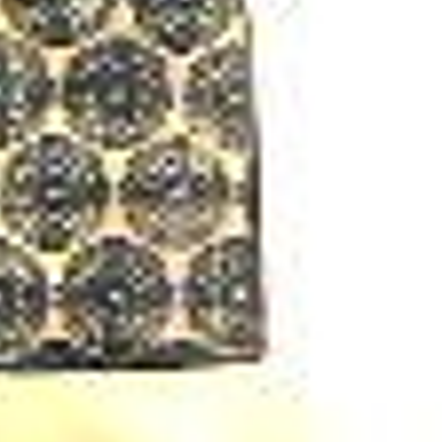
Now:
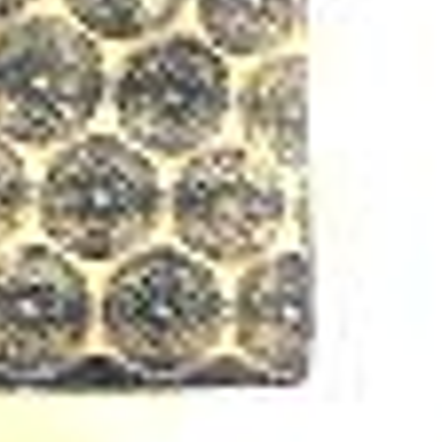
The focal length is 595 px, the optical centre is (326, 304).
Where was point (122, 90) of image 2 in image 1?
[68, 92]
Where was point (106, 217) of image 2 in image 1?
[60, 210]
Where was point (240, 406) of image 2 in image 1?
[194, 385]
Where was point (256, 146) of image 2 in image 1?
[199, 135]
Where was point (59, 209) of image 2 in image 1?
[17, 206]
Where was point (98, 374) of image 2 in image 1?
[58, 358]
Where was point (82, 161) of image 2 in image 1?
[36, 160]
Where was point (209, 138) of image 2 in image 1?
[154, 130]
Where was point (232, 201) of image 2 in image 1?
[179, 189]
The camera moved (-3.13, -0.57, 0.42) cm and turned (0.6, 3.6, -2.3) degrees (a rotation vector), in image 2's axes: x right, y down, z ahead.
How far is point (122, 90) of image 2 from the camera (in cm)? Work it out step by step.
Match in image 1: (68, 92)
Lens distortion: too large to triangulate
Estimated depth ≈ 17.5 cm
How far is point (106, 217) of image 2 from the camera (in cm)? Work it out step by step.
Match in image 1: (60, 210)
Lens distortion: too large to triangulate
Estimated depth ≈ 18.2 cm
